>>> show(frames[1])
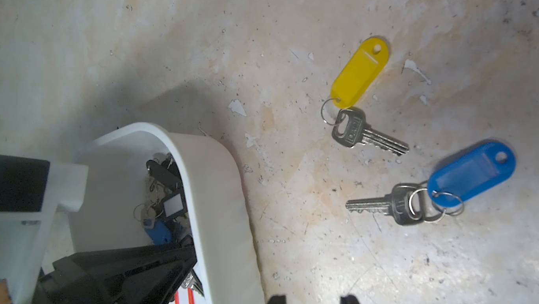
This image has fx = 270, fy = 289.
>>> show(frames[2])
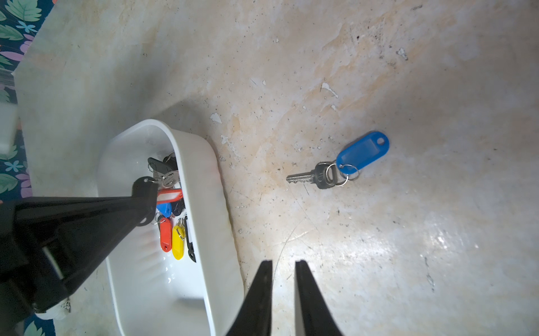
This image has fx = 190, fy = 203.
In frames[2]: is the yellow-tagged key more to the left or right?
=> Left.
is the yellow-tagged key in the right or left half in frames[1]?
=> Right.
